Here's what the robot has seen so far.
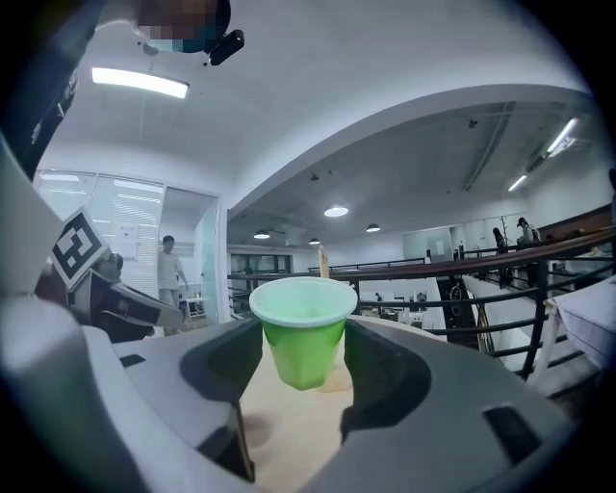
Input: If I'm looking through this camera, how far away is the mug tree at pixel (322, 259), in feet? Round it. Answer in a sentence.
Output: The mug tree at pixel (322, 259) has a depth from the camera of 1 foot.
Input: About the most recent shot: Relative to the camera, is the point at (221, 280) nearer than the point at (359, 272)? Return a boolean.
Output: False
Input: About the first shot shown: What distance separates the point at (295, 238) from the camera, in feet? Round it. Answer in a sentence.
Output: The camera is separated from the point at (295, 238) by 17 feet.
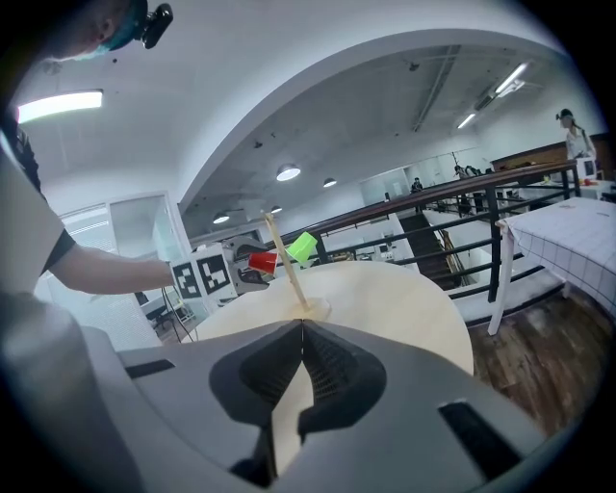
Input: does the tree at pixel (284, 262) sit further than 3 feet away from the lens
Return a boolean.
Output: False
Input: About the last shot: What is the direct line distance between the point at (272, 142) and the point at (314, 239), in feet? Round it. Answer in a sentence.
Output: Going straight from the point at (272, 142) to the point at (314, 239) covers 12 feet.
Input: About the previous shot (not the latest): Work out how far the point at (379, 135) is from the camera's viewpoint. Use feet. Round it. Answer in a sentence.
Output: The point at (379, 135) appears at a camera distance of 7 feet.
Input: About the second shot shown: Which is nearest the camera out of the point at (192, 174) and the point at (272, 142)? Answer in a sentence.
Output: Of the point at (192, 174) and the point at (272, 142), the one in front from the camera's view is the point at (192, 174).
